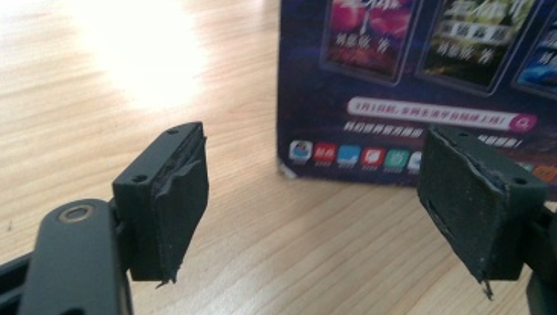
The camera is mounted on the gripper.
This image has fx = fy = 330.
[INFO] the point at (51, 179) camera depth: 0.210 metres
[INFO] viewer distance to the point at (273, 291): 0.170 metres
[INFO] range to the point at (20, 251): 0.179 metres
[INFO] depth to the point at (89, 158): 0.222 metres
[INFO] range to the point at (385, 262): 0.183 metres
